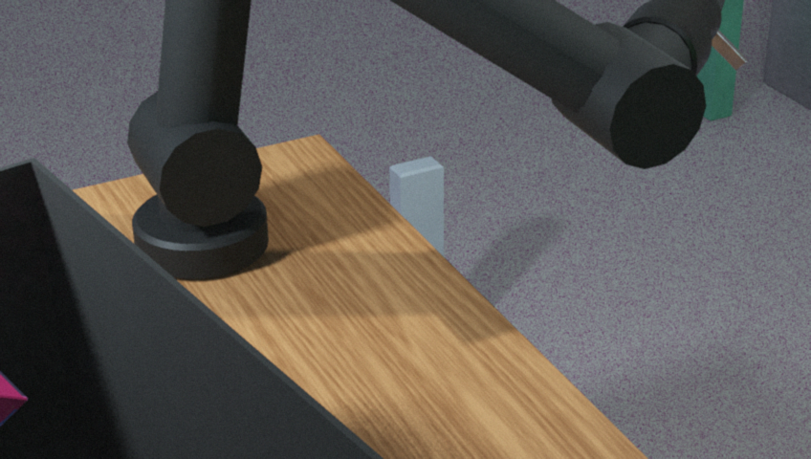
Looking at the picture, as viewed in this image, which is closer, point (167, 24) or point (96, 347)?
point (96, 347)

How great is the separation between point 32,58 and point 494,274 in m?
1.383

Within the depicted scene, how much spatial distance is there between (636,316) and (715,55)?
30.58 inches

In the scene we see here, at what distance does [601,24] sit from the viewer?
1197 millimetres

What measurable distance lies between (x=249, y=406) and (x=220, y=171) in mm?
448

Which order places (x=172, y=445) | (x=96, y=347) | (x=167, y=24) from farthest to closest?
(x=167, y=24) → (x=96, y=347) → (x=172, y=445)

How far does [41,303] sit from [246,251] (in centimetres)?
27.2

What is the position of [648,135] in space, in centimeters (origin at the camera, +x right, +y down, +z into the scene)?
(18.7, -7.3, 114.9)

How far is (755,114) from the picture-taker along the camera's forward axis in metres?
3.090

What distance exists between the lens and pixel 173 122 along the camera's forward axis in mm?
1199

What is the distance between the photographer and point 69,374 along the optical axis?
3.360ft

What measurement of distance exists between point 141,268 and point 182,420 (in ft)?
0.310

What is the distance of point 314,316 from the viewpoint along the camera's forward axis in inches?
46.89

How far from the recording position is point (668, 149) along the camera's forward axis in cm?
116.4

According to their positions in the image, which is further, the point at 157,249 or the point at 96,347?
the point at 157,249

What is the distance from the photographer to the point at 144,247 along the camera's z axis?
48.87 inches

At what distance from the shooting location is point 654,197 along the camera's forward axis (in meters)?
2.786

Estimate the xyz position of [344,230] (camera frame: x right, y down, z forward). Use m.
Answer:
(-0.053, 0.001, 1.309)

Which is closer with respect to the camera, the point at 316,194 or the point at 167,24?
the point at 167,24

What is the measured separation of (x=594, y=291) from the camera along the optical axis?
2507mm

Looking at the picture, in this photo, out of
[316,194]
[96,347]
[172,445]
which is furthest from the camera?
[316,194]

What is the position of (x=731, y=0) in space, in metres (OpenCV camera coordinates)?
(0.641, -0.451, 2.937)

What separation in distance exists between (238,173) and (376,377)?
0.707 feet
